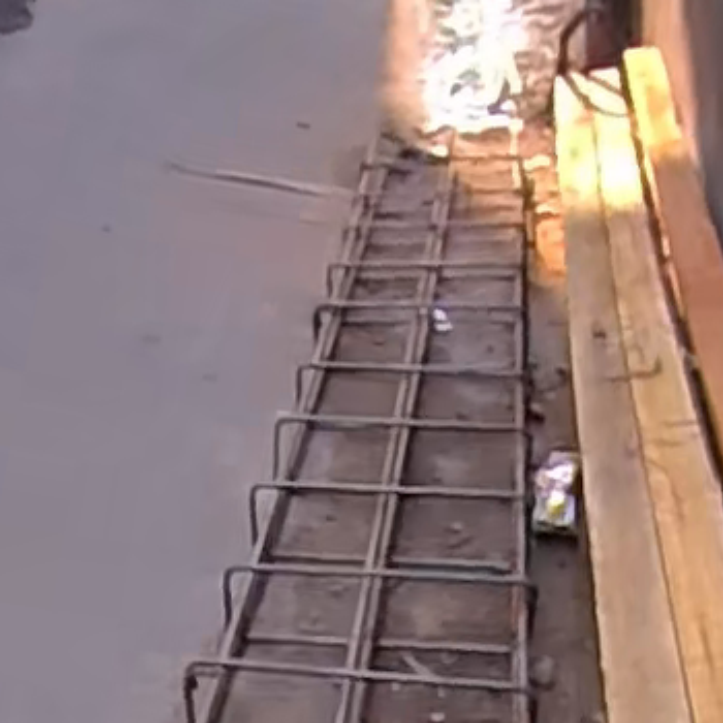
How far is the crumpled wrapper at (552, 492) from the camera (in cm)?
124.7
